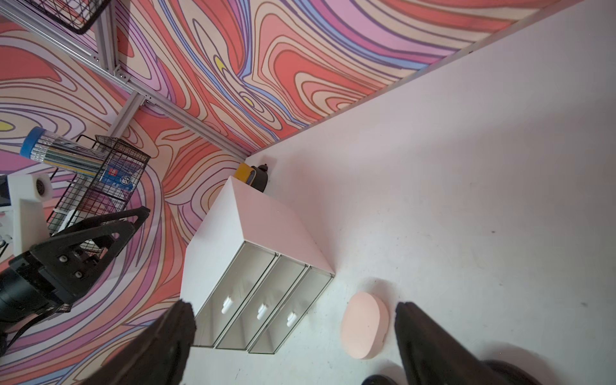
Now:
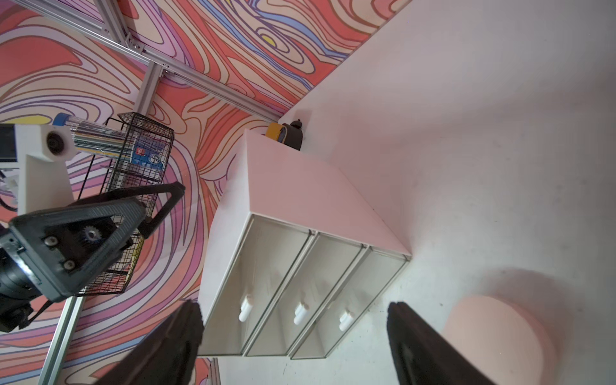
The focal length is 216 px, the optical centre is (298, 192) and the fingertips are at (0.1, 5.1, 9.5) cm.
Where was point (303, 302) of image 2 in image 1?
[264, 303]
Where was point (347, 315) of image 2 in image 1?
[293, 315]
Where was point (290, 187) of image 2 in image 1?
[264, 225]
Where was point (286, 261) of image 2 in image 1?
[256, 274]
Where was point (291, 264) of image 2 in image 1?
[259, 276]
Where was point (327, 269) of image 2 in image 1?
[281, 281]
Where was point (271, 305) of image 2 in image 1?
[243, 305]
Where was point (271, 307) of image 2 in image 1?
[242, 307]
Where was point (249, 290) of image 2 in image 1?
[230, 292]
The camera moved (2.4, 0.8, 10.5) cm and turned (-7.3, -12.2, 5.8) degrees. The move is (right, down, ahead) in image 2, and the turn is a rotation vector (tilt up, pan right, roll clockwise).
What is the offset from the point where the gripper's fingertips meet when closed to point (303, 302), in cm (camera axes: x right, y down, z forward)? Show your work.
Match in image 1: (264, 303)
Lens distortion: small, but non-square pixels can throw off triangulation
Depth ≈ 18.4 cm
Right of the camera ≈ 0.4 cm
Down from the camera ≈ 8.7 cm
Offset = (right, down, depth) - fingertips = (0.4, 8.7, 18.4) - (0.1, 5.1, 9.5) = (0.3, 3.6, 8.9) cm
Would the fingertips close on that exact spot? no
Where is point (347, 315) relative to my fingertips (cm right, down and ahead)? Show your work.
Match in image 1: (293, 315)
Lens distortion: small, but non-square pixels can throw off triangulation
Depth ≈ 20.0 cm
Right of the camera ≈ 4.5 cm
Down from the camera ≈ 10.7 cm
Offset = (right, down, depth) - fingertips = (4.5, 10.7, 20.0) - (0.1, 5.1, 9.5) = (4.4, 5.6, 10.5) cm
Would the fingertips close on that exact spot? no
